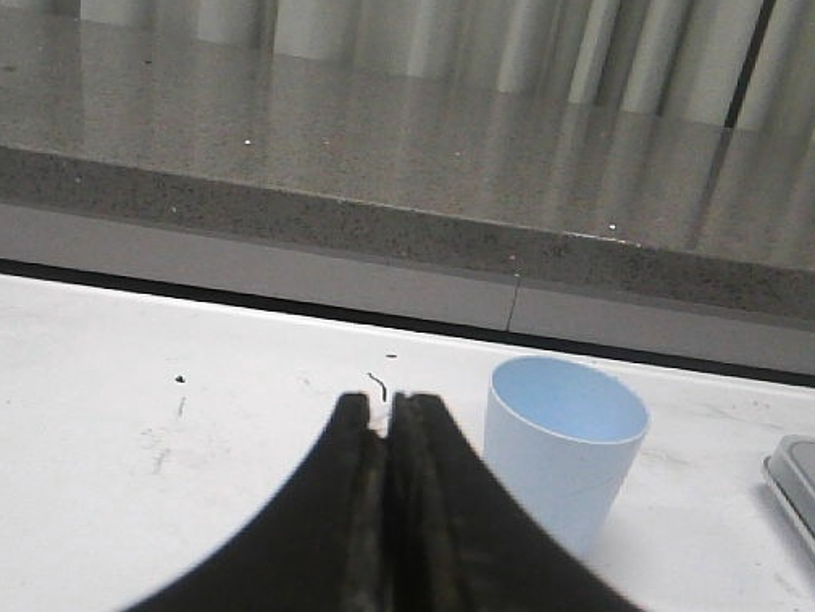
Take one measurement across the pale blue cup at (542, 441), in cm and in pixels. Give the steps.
True size ≈ 6.8 cm
Opposite edges: (486, 414), (622, 480)
Apparent size = √((622 - 486)² + (480 - 414)²) = 151 px
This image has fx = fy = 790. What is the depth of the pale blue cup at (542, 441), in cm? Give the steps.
Distance = focal length × true size / apparent size = 790 × 6.8 / 151 = 35.6 cm
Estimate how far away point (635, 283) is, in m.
0.585
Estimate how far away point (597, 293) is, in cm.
59.4
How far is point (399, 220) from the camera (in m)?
0.568
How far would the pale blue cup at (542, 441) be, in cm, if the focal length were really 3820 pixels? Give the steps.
Distance = focal length × true size / apparent size = 3820 × 6.8 / 151 = 172.0 cm
